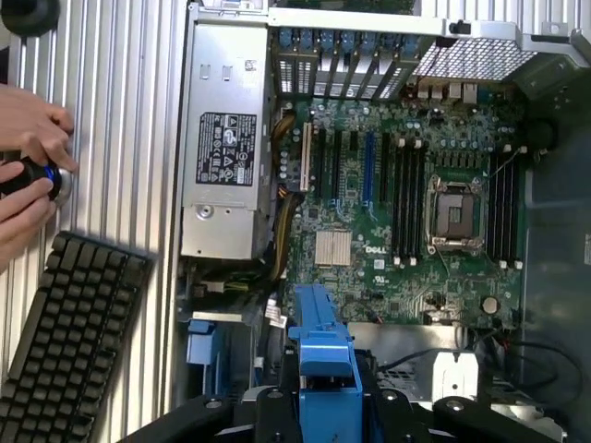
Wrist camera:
Prompt: Is the disk located at (324, 369) at less than 2 in from the camera?
Response: no

Prompt: From the camera, how far is the green motherboard located at (396, 203)? (Unit: inches)
Response: 18.6 in

Prompt: Camera-to-black keyboard located at (66, 341) range? (Unit: inches)
Response: 18.0 in

